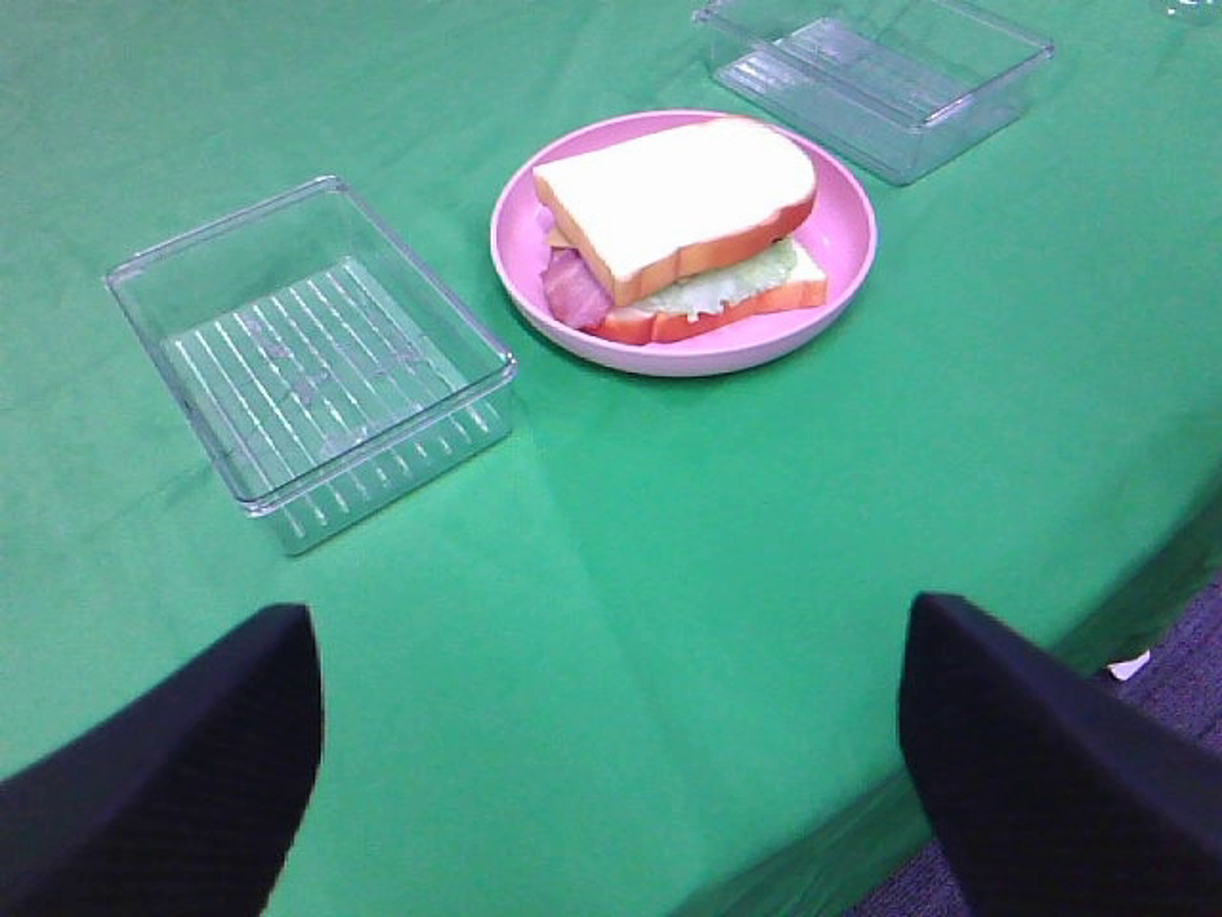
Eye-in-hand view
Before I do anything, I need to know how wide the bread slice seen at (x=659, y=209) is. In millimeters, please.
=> 134
